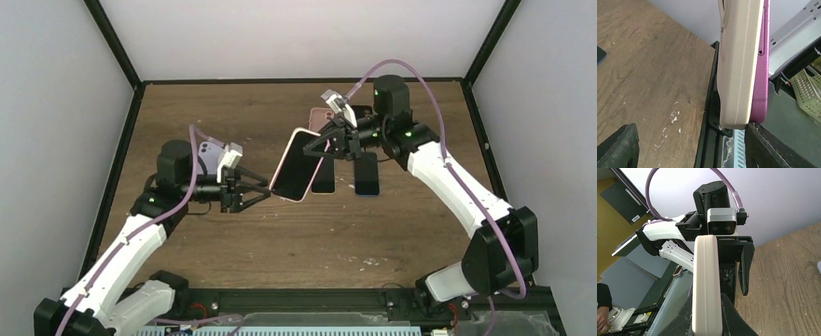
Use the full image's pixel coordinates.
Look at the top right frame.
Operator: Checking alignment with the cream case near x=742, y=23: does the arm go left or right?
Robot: right
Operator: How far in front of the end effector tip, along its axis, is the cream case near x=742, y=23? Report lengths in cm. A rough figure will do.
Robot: 1 centimeter
